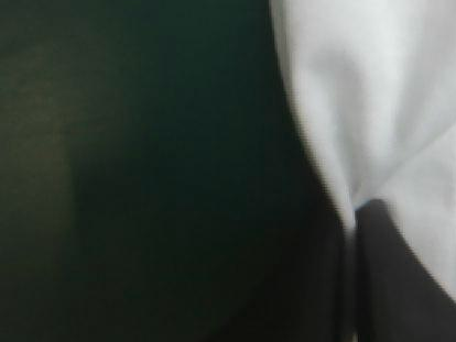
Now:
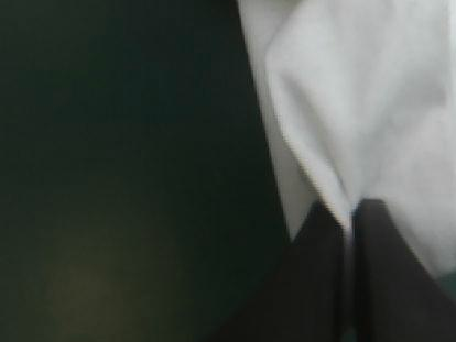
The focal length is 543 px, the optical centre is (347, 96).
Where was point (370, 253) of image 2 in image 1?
on the gripper
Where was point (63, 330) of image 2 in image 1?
out of view
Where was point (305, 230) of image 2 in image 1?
on the gripper
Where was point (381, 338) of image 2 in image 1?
on the gripper
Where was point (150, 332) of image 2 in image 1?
out of view
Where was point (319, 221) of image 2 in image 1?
on the gripper
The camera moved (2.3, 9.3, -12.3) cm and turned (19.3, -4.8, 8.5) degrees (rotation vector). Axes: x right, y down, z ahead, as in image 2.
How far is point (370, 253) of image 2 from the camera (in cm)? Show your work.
Same point in image 1: it moves with the camera, so can't triangulate
Depth by eye ≈ 9.2 cm
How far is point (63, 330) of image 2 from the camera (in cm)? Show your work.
Same point in image 1: out of view, so can't triangulate
Depth by eye ≈ 21.1 cm
